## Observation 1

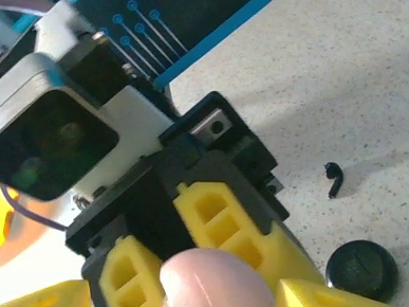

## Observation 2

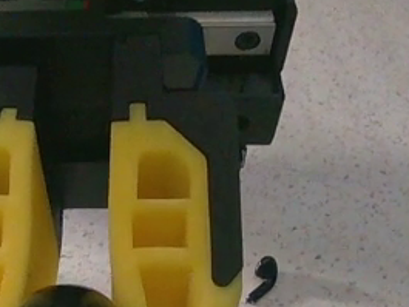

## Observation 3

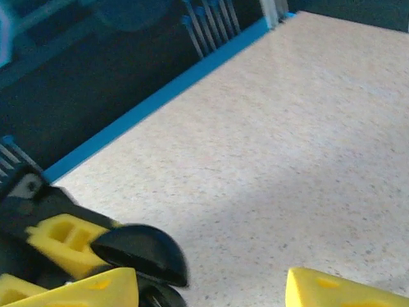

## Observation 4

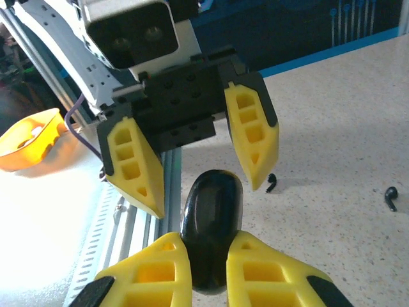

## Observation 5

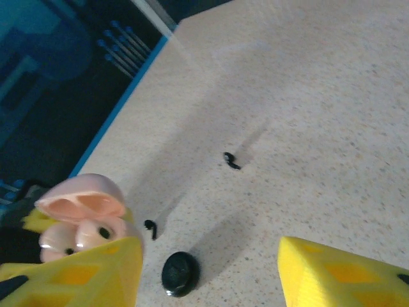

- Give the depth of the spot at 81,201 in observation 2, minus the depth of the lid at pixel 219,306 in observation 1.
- 7 centimeters
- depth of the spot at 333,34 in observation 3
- 61 centimeters
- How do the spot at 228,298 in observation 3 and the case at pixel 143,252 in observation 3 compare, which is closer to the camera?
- the case at pixel 143,252 in observation 3
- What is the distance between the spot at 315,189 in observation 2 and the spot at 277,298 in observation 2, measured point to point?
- 10 centimeters
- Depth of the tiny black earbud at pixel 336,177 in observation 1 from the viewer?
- 38 centimeters
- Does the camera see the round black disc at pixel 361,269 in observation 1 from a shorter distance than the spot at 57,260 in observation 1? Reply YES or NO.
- YES
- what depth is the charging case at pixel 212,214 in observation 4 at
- 9 centimeters
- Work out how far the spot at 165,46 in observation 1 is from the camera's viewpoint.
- 78 centimeters
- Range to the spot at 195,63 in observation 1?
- 72 centimeters
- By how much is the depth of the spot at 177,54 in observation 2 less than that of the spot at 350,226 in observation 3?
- 22 centimeters
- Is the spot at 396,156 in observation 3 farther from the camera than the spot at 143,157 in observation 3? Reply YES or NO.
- NO
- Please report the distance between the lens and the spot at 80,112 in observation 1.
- 14 centimeters
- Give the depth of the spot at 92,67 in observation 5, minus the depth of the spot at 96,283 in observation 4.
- 66 centimeters
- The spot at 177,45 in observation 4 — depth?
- 14 centimeters
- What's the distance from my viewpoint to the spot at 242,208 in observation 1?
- 14 centimeters
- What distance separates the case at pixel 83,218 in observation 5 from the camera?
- 12 centimeters
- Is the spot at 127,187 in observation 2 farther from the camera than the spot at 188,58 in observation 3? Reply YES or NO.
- NO
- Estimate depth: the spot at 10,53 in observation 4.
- 297 centimeters
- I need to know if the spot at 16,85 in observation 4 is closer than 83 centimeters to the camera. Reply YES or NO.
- NO
